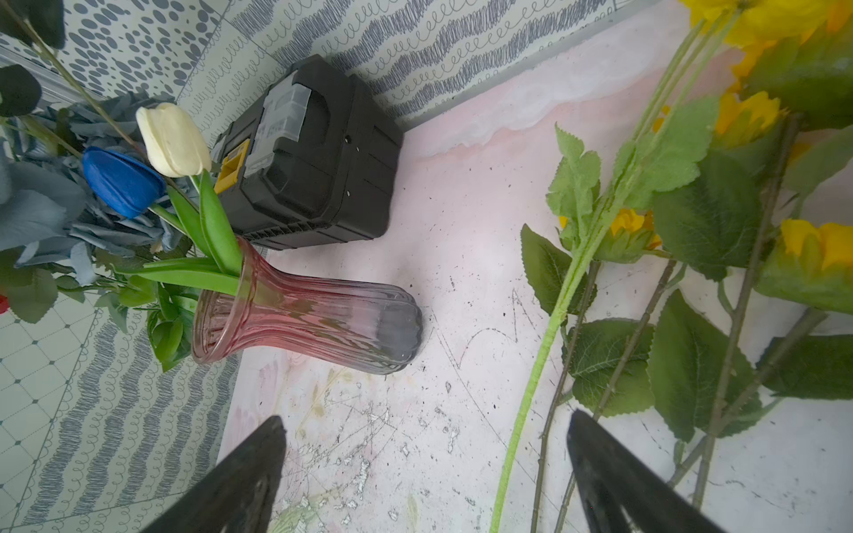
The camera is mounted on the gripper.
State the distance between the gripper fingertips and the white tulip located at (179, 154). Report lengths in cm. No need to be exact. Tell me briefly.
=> Close to 22 cm.
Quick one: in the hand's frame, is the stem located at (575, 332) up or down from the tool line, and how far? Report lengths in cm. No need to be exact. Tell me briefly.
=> It's 7 cm down in the gripper's frame.
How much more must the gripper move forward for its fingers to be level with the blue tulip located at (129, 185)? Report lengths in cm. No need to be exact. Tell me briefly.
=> Around 13 cm to go.
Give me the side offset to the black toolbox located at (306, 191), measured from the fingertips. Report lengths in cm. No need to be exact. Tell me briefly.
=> 14 cm left or so.
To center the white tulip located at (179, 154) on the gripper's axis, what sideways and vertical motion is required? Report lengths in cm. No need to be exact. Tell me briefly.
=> Go 16 cm left and 6 cm up.
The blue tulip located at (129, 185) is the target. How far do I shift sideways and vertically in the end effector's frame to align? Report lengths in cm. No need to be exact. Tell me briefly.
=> Go 20 cm left and 4 cm up.
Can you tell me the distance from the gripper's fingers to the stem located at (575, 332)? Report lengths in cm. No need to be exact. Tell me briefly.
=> About 20 cm.
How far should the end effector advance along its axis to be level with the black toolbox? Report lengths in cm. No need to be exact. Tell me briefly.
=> The black toolbox: 30 cm.
